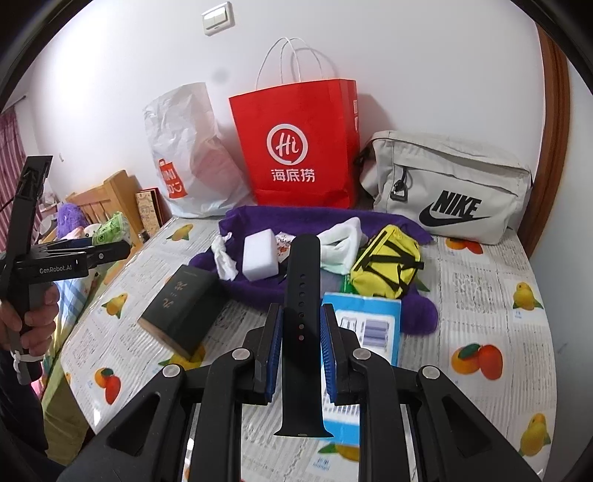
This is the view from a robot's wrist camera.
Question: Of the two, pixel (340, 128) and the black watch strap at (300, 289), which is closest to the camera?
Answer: the black watch strap at (300, 289)

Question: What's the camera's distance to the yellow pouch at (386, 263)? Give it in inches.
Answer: 11.2 inches

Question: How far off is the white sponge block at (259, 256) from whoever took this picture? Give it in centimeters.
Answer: 34.9 centimeters

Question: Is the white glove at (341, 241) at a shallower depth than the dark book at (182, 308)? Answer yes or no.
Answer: no

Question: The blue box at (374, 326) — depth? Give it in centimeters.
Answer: 21.4 centimeters

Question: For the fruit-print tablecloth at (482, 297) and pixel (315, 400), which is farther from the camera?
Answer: the fruit-print tablecloth at (482, 297)

